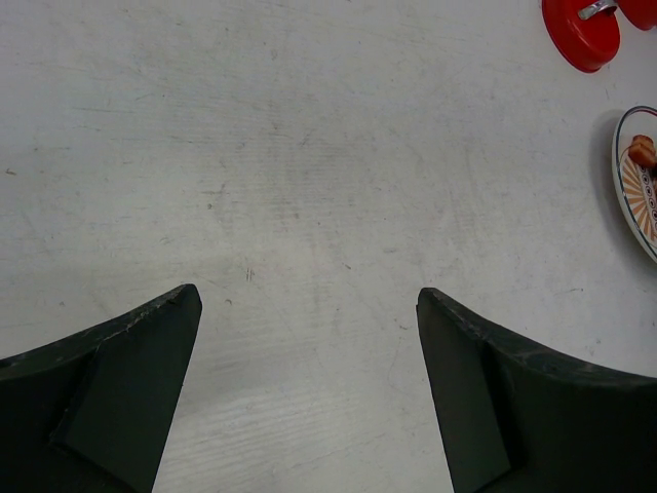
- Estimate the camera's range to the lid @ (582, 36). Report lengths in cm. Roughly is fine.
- About 42 centimetres
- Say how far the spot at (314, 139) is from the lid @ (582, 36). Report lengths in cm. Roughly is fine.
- About 36 centimetres
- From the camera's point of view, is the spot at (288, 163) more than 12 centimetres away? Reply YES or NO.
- YES
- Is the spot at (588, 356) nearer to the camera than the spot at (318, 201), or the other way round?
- The spot at (318, 201)
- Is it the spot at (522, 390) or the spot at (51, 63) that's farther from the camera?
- The spot at (51, 63)
